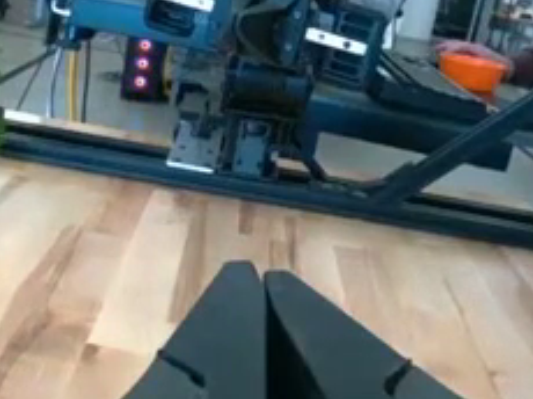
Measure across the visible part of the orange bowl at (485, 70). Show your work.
Real size: about 9.5 cm
Opposite edges: (441, 66), (499, 81)
Size in the image = sqrt((499 - 441)^2 + (81 - 66)^2) = 60 px
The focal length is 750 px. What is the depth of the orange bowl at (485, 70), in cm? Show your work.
Depth = focal length * real size / size in the image = 750 * 9.5 / 60 = 118.8 cm
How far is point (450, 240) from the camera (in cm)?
90.1
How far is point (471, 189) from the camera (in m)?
1.086
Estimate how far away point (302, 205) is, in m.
0.950
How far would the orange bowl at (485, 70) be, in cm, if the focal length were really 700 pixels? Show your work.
Depth = focal length * real size / size in the image = 700 * 9.5 / 60 = 110.8 cm
